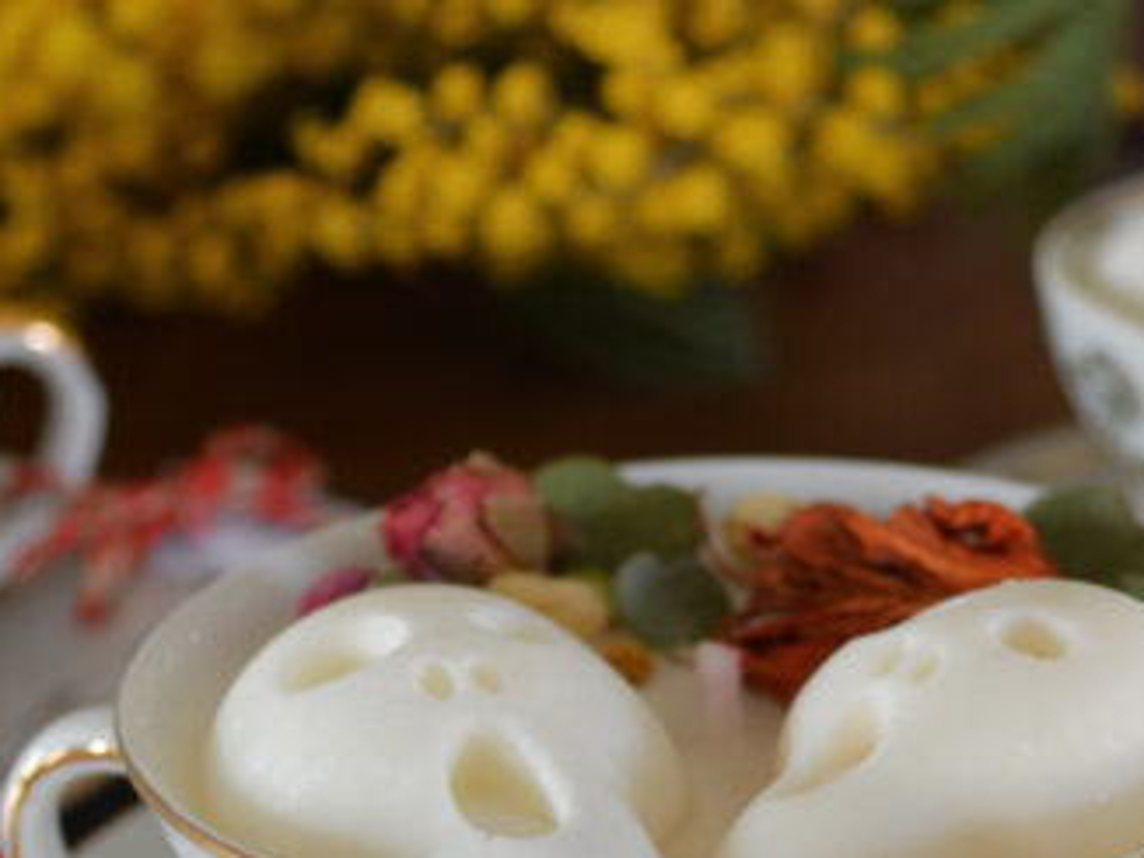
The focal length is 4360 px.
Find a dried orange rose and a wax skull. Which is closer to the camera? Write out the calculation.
Dried orange rose: at (869, 579), depth ≈ 38.8 cm
Wax skull: at (984, 754), depth ≈ 34.9 cm
Compare the depths: 34.9 < 38.8
Closer to the camera: wax skull
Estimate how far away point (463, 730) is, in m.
0.349
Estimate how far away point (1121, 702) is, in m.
0.352
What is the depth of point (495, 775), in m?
0.351
